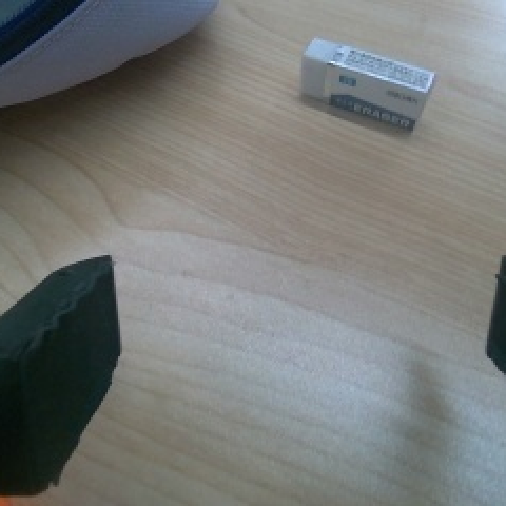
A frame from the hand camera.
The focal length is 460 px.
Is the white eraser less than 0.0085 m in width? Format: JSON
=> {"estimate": false}
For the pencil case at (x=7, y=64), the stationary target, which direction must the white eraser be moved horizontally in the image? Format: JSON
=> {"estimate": "left"}
